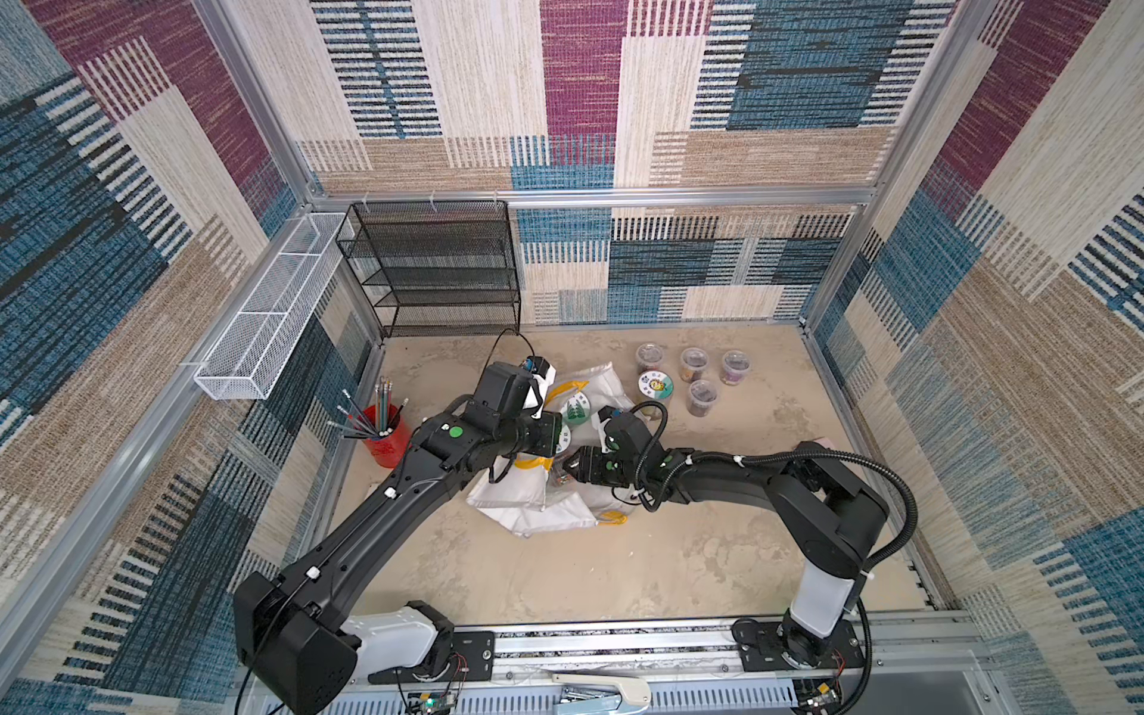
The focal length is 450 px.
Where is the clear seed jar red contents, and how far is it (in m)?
(694, 358), 1.086 m
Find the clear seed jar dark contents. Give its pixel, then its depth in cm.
(735, 363), 107.6 cm
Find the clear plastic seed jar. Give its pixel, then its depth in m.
(651, 354), 1.101 m
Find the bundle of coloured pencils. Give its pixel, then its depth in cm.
(383, 387), 90.9 cm
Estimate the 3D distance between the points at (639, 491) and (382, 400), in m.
0.556
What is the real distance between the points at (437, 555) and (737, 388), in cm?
76.3
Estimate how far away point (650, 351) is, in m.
1.104
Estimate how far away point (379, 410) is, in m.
0.929
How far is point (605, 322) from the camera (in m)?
1.262
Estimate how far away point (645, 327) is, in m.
1.264
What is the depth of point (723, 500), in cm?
61.3
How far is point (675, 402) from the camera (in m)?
1.060
